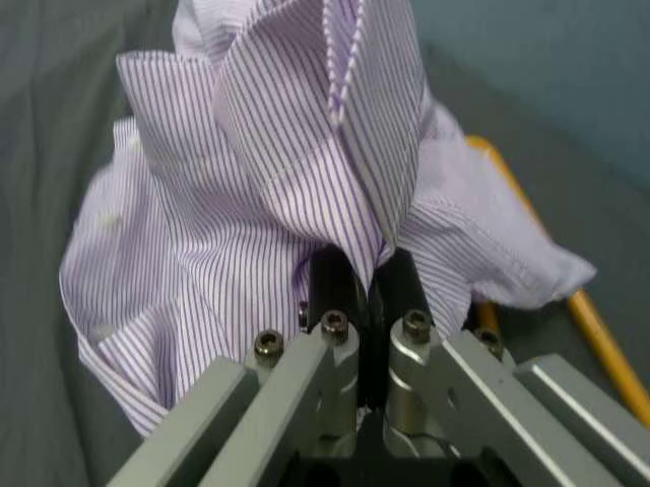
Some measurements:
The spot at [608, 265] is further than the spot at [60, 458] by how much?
0.094 metres
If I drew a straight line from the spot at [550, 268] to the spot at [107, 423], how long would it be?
0.288 metres
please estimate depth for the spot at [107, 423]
0.214 metres
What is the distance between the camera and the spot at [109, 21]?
0.405 metres
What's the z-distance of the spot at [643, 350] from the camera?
0.262 metres
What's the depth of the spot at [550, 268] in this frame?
0.193 metres
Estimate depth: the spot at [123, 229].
0.202 metres
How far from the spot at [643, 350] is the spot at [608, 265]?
0.060 metres
